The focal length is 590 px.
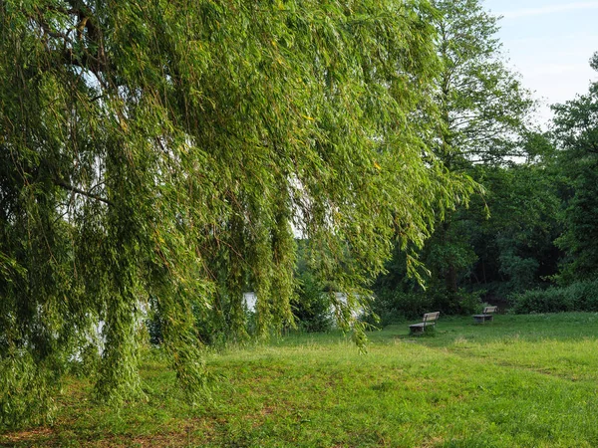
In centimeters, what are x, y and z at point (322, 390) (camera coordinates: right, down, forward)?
(38, 269, 950)

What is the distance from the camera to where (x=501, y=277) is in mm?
52250

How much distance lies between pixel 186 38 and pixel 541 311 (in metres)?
26.0

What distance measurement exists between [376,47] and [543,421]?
5.01 m

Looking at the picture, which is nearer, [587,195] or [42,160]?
[42,160]

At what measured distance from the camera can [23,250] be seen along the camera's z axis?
218 inches

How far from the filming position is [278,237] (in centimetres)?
668

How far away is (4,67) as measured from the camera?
4512mm

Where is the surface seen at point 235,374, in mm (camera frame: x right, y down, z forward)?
(-1168, 2788, 10898)

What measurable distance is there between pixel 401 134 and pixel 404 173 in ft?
1.53

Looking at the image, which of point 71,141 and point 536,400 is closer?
point 71,141

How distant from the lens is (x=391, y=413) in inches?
313

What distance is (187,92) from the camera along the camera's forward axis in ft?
16.6

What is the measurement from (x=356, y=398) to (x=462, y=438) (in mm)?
2249

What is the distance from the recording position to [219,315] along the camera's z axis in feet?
24.7

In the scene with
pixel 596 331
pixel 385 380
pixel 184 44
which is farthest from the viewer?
pixel 596 331

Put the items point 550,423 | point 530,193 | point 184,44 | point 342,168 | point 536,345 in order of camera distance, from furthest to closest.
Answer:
point 530,193 > point 536,345 > point 550,423 > point 342,168 > point 184,44

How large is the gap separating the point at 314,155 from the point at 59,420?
19.1ft

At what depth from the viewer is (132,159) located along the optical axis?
4531 mm

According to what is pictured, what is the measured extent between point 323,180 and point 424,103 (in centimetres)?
341

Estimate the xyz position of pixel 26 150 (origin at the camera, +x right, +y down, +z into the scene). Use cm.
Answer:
(-217, -58, 470)

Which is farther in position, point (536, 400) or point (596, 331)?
point (596, 331)

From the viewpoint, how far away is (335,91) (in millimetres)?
5645
